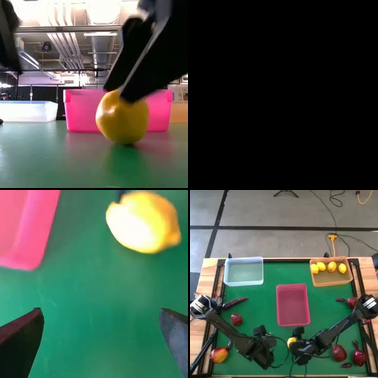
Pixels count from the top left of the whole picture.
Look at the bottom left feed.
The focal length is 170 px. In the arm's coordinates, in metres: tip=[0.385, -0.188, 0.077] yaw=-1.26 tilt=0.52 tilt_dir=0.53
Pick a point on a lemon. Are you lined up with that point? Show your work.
Lemon: at (143, 222)
Going straight down, the gripper lands at: (105, 314)
Gap right in the picture ≈ 0.034 m
Gap up in the picture ≈ 0.075 m
Picture right, in the arm's axes = (cos(yaw), sin(yaw)) = (cos(-1.26), sin(-1.26)) = (0.306, -0.952)
Picture up, in the arm's axes = (-sin(yaw), cos(yaw)) = (0.952, 0.306)
Move = gap right · picture right + gap up · picture up = 0.034 · (0.306, -0.952) + 0.075 · (0.952, 0.306) = (0.082, -0.009) m
New position = tip + move = (0.385, -0.188) + (0.082, -0.009) = (0.467, -0.197) m
Distance to move = √(0.082² + (-0.009)²) = 0.082 m
Lined up (within 0.02 m)? 0.082 ≥ 0.02, so no
